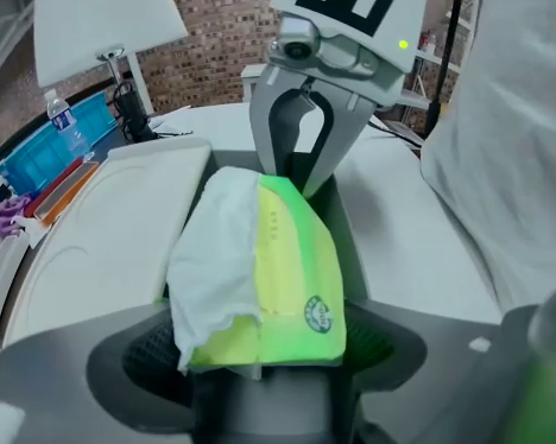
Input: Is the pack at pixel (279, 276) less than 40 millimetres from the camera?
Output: No
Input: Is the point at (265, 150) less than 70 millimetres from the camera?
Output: No
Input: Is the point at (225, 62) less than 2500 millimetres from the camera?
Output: Yes
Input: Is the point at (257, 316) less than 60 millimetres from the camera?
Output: No
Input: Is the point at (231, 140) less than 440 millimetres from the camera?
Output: Yes
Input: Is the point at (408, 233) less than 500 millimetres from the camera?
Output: Yes
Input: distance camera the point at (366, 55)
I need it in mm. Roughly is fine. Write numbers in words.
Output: Eighty-two millimetres
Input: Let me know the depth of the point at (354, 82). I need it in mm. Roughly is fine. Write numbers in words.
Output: One hundred millimetres
